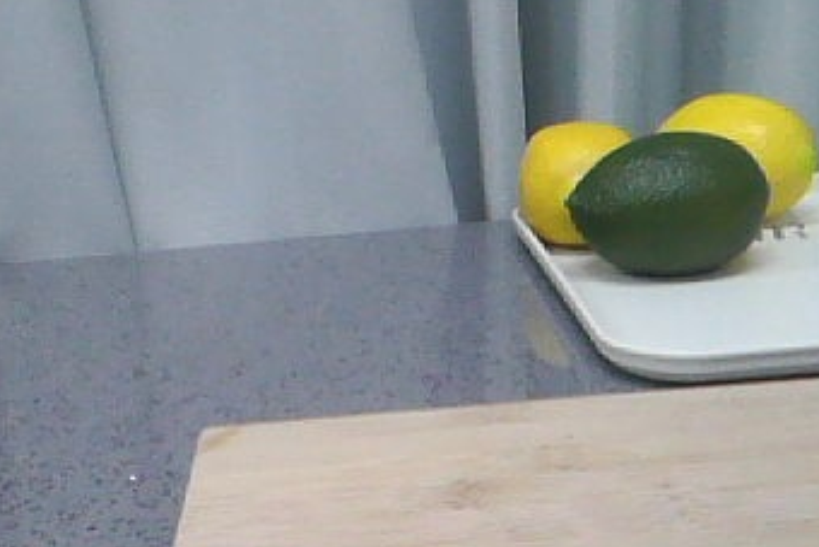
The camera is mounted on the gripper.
Which image half, right or left, should the arm drop a lid in so it is on the other side from the dark green fruit at (x=673, y=206)?
Left
If the camera pans left, will the dark green fruit at (x=673, y=206) drift toward the middle of the frame?
No
